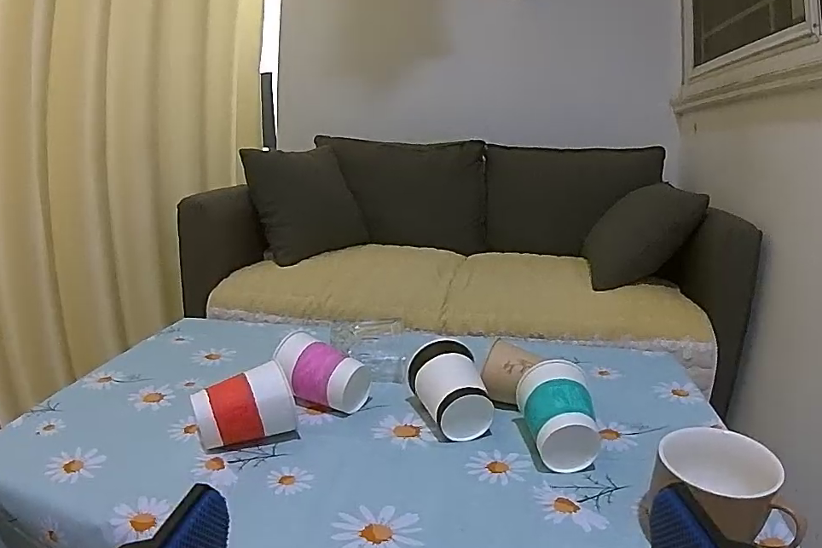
Is the pink cup at (324, 378) small enough across to fit a 0.15 meters opening? Reply YES or NO.
YES
Please estimate the real-world length of the pink cup at (324, 378), taking its longest visible dimension. Tell me briefly.
Best guess, 0.111 meters.
What distance is the beige mug at (732, 475) from the camera at? Tell me briefly.
Close to 0.340 meters.
